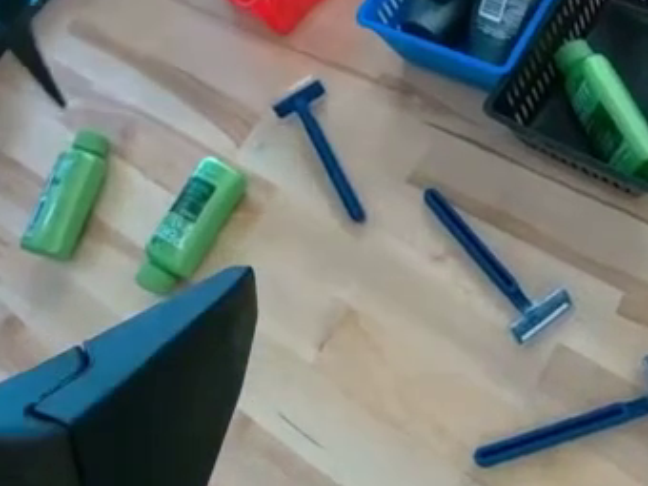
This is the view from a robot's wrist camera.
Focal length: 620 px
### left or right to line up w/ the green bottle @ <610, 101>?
Right!

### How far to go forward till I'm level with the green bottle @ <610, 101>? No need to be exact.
26 cm along the approach axis.

